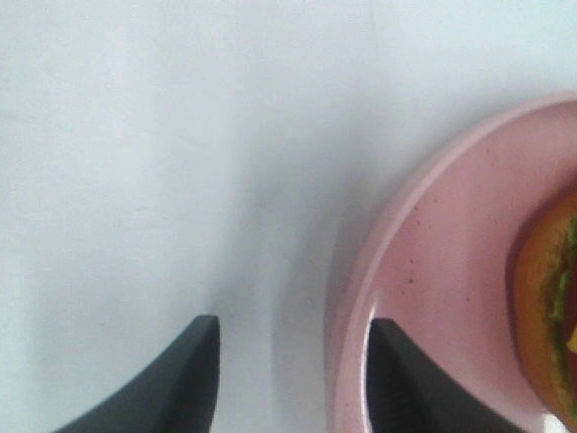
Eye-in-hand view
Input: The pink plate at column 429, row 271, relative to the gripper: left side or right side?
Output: right
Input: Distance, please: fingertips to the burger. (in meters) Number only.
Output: 0.103
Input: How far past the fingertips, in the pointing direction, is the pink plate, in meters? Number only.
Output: 0.062
